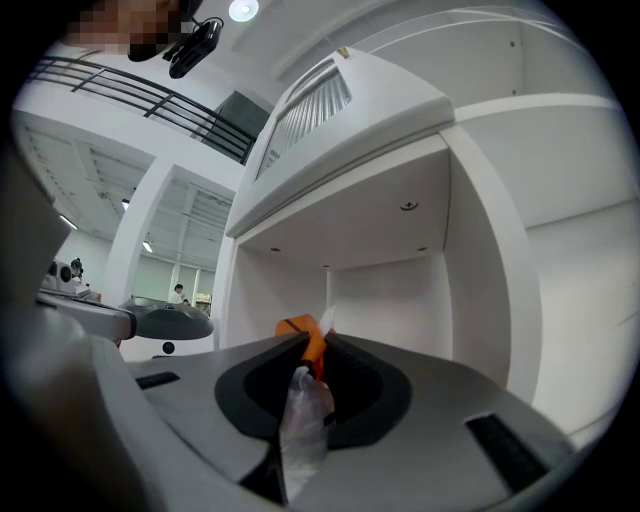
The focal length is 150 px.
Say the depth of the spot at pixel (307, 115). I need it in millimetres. ~157 millimetres
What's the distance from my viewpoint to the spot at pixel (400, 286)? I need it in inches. ~10 inches
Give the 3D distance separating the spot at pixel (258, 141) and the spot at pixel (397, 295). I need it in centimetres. ~42 centimetres
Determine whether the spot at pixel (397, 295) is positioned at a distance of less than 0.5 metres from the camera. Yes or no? Yes
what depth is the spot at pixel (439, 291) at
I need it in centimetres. ~21 centimetres
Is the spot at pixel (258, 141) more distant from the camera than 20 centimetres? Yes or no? Yes
